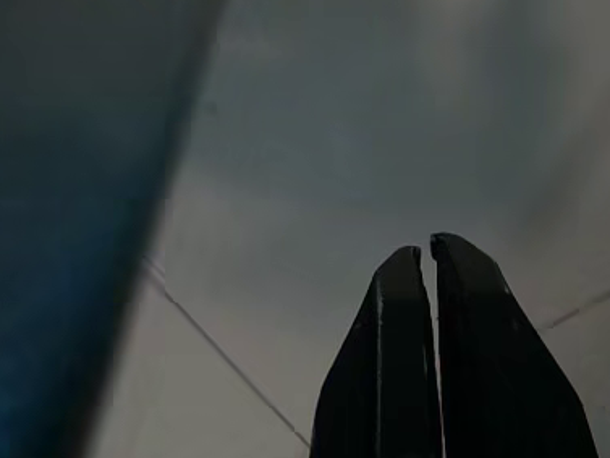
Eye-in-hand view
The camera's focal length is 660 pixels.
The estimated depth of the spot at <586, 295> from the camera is 31.9 in.
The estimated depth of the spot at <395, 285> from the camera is 3.5 in.
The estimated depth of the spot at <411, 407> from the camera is 2.9 in.
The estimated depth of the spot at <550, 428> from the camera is 2.8 in.
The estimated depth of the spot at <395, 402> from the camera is 2.9 in.
